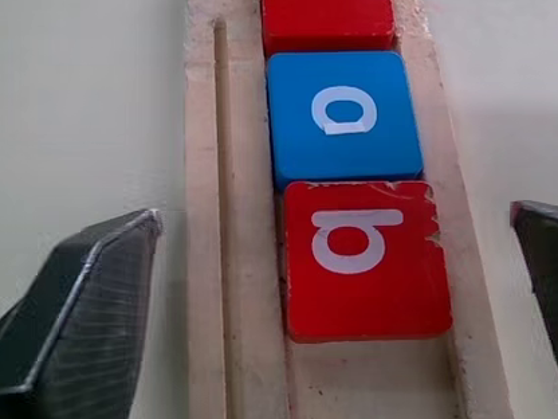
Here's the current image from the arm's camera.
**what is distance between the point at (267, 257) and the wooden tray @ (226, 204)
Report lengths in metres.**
0.014 meters

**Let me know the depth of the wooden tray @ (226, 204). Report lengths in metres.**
0.112 meters

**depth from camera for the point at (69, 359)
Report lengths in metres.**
0.062 meters

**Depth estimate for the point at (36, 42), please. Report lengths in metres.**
0.127 meters

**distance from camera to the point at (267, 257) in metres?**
0.108 meters

